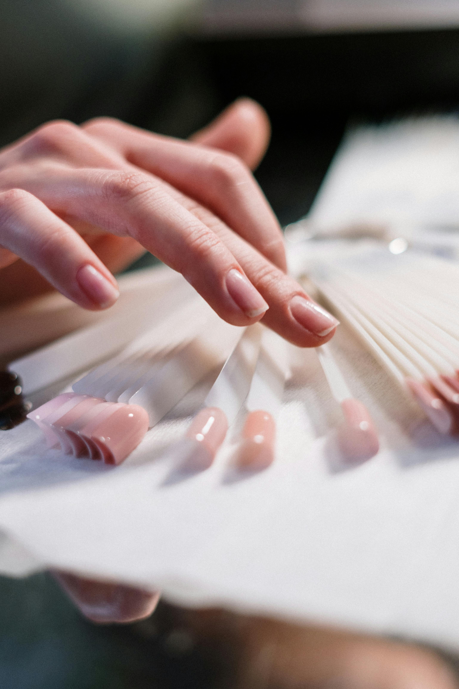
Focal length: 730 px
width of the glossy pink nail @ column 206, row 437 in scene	1.0 cm
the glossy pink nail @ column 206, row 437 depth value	19.8 cm
